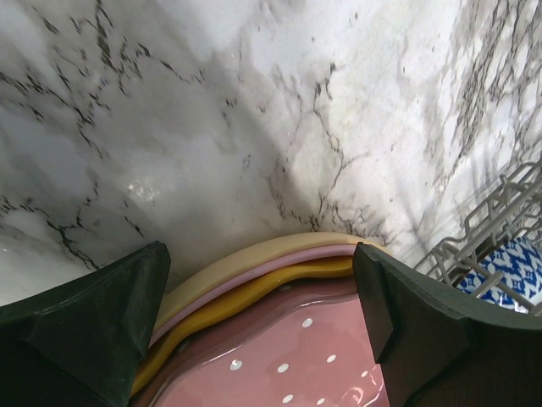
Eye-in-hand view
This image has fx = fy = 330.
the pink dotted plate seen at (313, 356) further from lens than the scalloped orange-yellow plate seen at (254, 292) yes
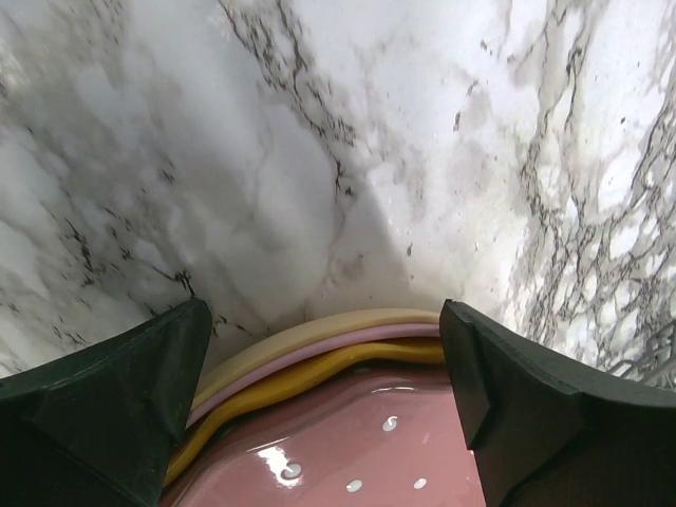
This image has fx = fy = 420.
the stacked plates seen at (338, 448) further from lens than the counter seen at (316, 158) yes
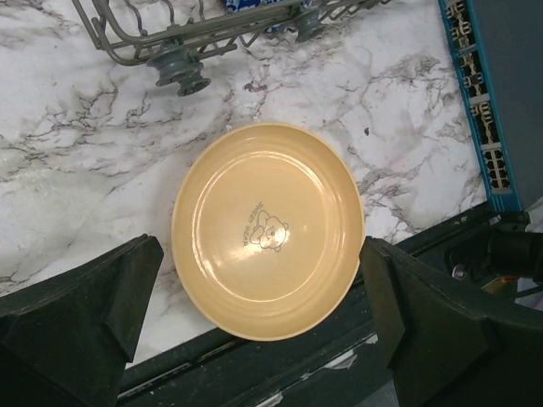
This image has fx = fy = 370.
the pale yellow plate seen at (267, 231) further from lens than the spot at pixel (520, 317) yes
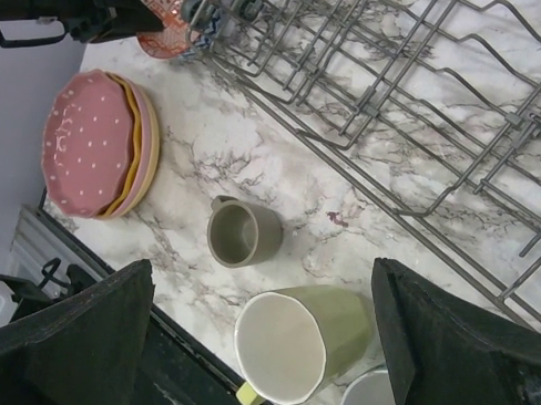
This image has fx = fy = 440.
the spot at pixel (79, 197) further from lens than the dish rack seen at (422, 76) yes
